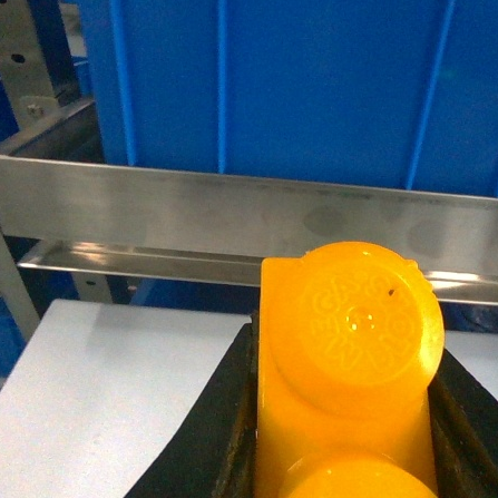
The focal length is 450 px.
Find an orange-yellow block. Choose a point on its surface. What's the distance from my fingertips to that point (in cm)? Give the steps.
Where the fingertips would meet: pixel (327, 342), depth ≈ 10.0 cm
Orange-yellow block: pixel (351, 330), depth ≈ 6.9 cm
Forward = object depth - fingertip depth = 6.9 - 10.0 = -3.1 cm
Right of the fingertips ≈ 0.1 cm
Down from the fingertips ≈ -0.9 cm
Straight-line distance = √(forward² + right² + down²) = √((-3.1)² + 0.1² + (-0.9)²) = 3.2 cm
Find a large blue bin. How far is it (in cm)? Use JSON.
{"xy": [393, 75], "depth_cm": 28.3}
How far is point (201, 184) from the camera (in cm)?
32.3
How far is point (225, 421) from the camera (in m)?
0.07
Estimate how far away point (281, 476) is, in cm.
7.1
